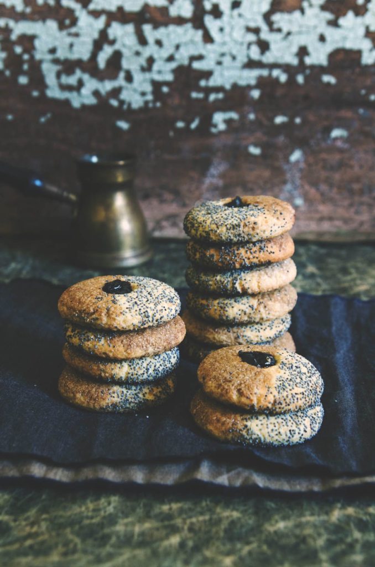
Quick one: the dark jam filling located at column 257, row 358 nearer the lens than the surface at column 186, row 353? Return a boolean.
true
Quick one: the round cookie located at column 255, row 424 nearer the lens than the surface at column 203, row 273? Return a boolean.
true
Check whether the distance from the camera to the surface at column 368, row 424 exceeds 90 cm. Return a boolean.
false
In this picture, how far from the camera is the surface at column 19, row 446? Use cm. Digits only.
40.2
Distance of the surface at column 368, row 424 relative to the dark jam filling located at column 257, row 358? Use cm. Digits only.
6.5
